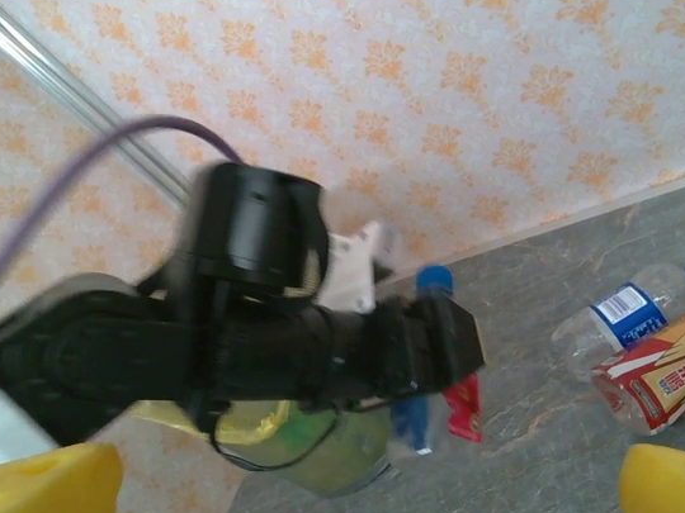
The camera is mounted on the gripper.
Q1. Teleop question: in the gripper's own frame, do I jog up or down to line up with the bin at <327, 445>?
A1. Down

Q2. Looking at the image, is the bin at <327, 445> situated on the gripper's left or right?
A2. Left

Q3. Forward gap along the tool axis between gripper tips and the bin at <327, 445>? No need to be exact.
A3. 12 in

